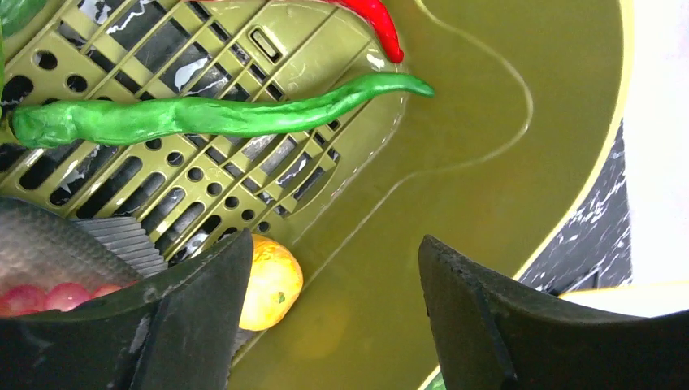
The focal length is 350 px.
1. Depth to the surface at (74,273), please. Report lengths in inches. Number only.
7.2
2. Which object, the surface at (336,369) or the surface at (221,280), has more distance to the camera?
surface at (336,369)
3. Could you estimate how far the surface at (681,292) is from the camera (inches)? Number only.
18.1
4. How far into the scene is the surface at (93,301), counting from the camera (inches)? Number only.
3.1
5. What is the distance between the camera and the surface at (402,70) (inches)? Number only.
10.4
6. Can you tell how far the surface at (657,270) is from the camera (inches)? Number only.
24.6
7. From the surface at (402,70), how far is the surface at (657,270) (inches)? Number only.
26.7
